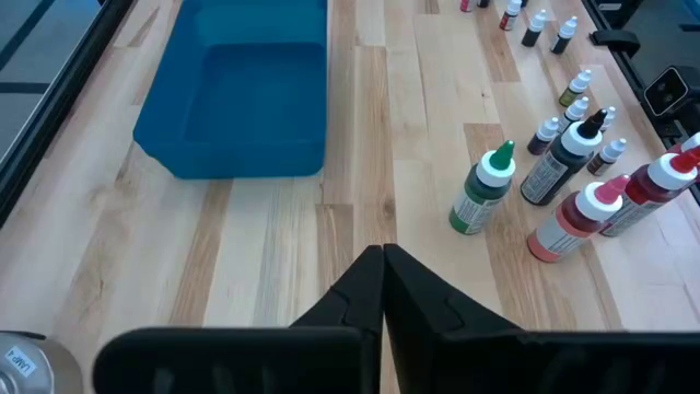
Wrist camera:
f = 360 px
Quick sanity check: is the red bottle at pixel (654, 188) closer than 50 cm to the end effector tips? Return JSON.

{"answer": true}

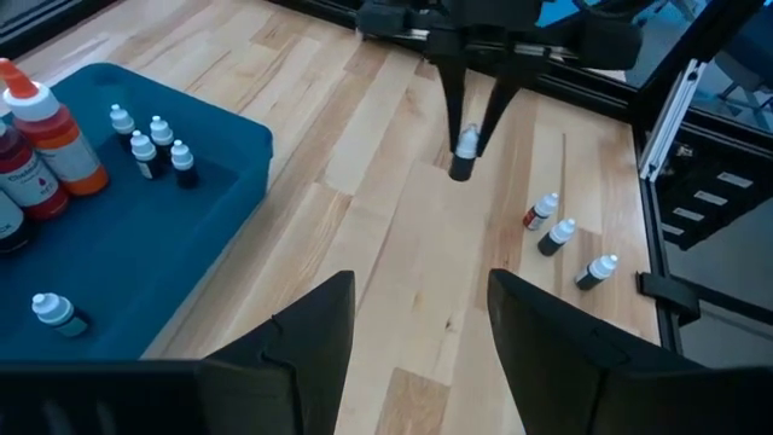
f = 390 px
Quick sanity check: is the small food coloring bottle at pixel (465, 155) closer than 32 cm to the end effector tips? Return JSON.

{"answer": true}

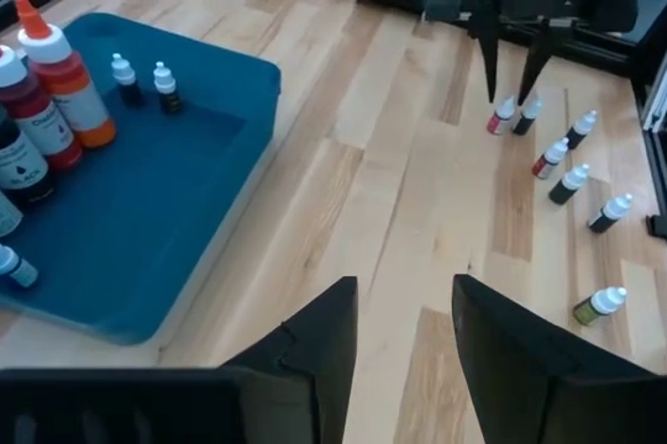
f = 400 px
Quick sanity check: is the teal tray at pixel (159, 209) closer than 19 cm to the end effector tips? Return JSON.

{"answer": false}

